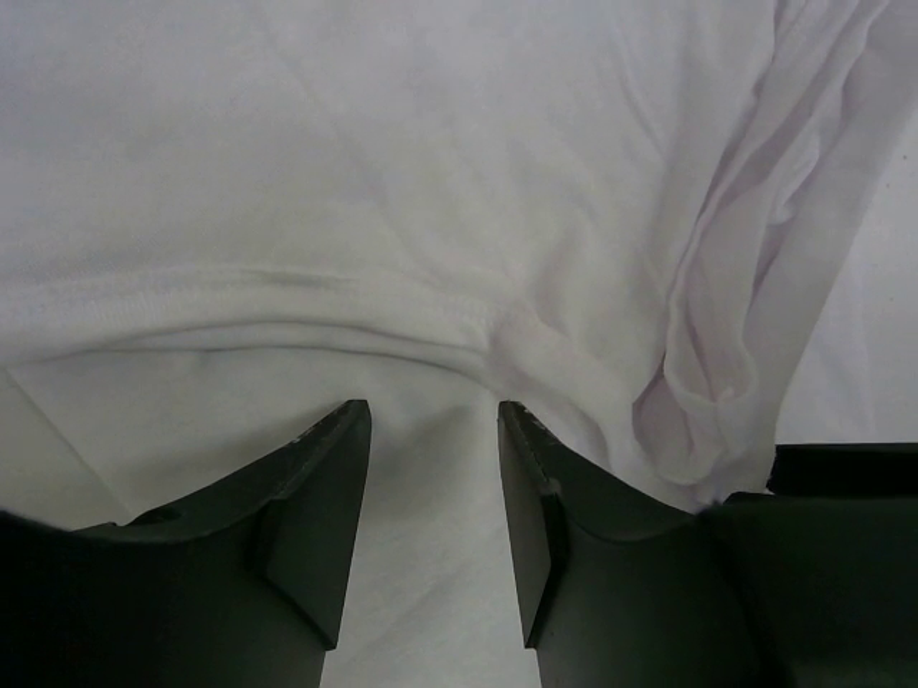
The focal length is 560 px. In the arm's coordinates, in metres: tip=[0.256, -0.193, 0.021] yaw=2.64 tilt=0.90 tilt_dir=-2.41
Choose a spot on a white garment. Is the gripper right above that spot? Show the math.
White garment: at (581, 208)
Spot straight below the gripper: (415, 407)
Offset right in the image ~ 0.053 m
Offset up in the image ~ 0.059 m
Image right, in the arm's axes = (cos(yaw), sin(yaw)) = (cos(2.64), sin(2.64)) = (-0.877, 0.481)
Image up, in the arm's axes = (-sin(yaw), cos(yaw)) = (-0.481, -0.877)
Move = offset right * image right + offset up * image up = 0.053 * (-0.877, 0.481) + 0.059 * (-0.481, -0.877) = (-0.075, -0.026) m
Target = tip + move = (0.256, -0.193) + (-0.075, -0.026) = (0.181, -0.219) m
Length of the move = sqrt((-0.075)**2 + (-0.026)**2) = 0.079 m
Lined up (within 0.02 m)? 0.079 >= 0.02, so no
